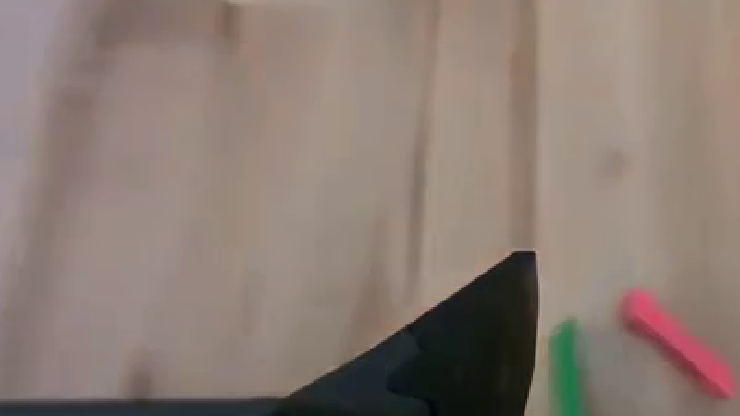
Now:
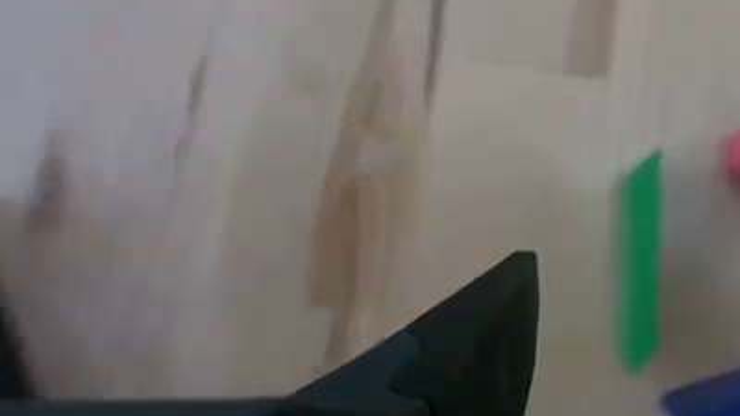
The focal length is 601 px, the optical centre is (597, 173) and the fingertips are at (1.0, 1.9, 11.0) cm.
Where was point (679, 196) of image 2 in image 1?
[591, 347]
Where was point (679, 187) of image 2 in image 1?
[590, 341]
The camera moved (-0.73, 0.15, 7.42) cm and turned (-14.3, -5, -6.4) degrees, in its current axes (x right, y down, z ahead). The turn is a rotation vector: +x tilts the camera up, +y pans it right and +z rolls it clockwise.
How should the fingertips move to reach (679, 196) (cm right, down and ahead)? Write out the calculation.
In image 1: (591, 347)
Lens distortion: small
Without the rotation = (591, 347) rotated by (14.3, 5, 6.4) degrees = (632, 194)
Parallax in x = 632 - 679 = -47 px
Pixels from centre = 632 - 597 = 35 px
Depth = (focal length * move right - pixels from centre * move ahead) / parallax = (601 * (-0.73) - 35 * 7.42) / (-47) = (-438.73 - 259.7) / (-47) = -698.43 / (-47) = 14.9 cm
Right of the camera = (x - centre x) * depth / focal length = (679 - 597) * 14.9 / 601 = 2.0 cm
Down from the camera = (y - centre y) * depth / focal length = (196 - 173) * 14.9 / 601 = 0.6 cm
Offset = (right, down, depth) - fingertips = (2.0, 0.6, 14.9) - (1.0, 1.9, 11.0) = (1.0, -1.3, 3.9) cm
Between the fingers? no
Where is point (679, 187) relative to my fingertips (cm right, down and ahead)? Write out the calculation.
In image 1: (590, 341)
Lens distortion: small
Without the rotation = (590, 341) rotated by (14.3, 5, 6.4) degrees = (632, 188)
Parallax in x = 632 - 679 = -47 px
Pixels from centre = 632 - 597 = 35 px
Depth = (focal length * move right - pixels from centre * move ahead) / parallax = (601 * (-0.73) - 35 * 7.42) / (-47) = (-438.73 - 259.7) / (-47) = -698.43 / (-47) = 14.9 cm
Right of the camera = (x - centre x) * depth / focal length = (679 - 597) * 14.9 / 601 = 2.0 cm
Down from the camera = (y - centre y) * depth / focal length = (187 - 173) * 14.9 / 601 = 0.3 cm
Offset = (right, down, depth) - fingertips = (2.0, 0.3, 14.9) - (1.0, 1.9, 11.0) = (1.0, -1.6, 3.9) cm
Between the fingers? no
